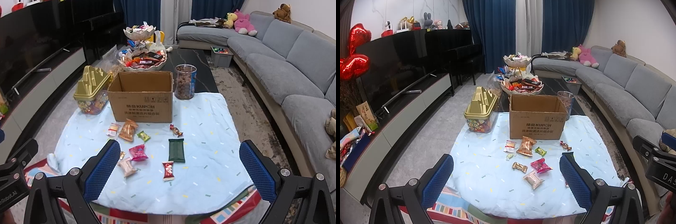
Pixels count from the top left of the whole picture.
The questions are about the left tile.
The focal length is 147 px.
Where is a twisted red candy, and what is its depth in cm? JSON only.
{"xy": [176, 130], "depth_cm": 52.4}
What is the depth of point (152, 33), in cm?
79.6
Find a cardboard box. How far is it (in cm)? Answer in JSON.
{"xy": [141, 97], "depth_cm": 48.6}
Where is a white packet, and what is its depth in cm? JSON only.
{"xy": [112, 129], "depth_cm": 51.4}
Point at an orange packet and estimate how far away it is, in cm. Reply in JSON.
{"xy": [128, 130], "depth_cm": 48.9}
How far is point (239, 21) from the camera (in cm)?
216.3
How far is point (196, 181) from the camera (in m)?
0.379
